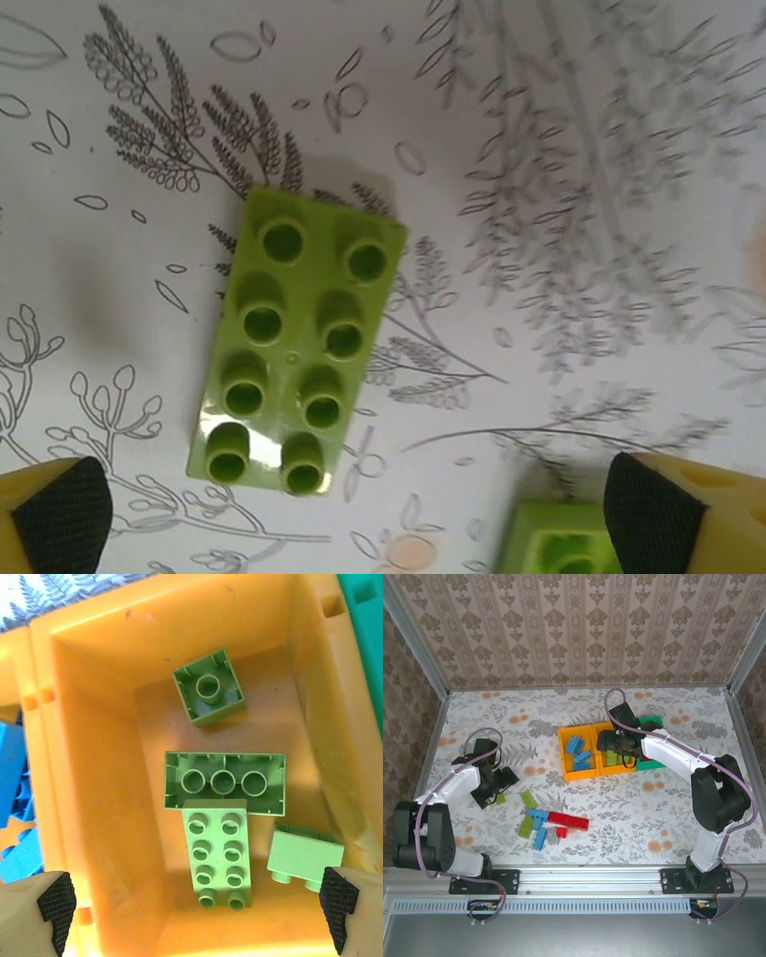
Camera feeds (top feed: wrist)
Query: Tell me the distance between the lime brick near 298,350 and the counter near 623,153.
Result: Approx. 8.2 centimeters
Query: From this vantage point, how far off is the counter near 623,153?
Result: Approx. 11.8 centimeters
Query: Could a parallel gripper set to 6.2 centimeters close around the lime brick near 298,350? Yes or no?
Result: Yes
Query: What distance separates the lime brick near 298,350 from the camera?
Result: Approx. 11.1 centimeters
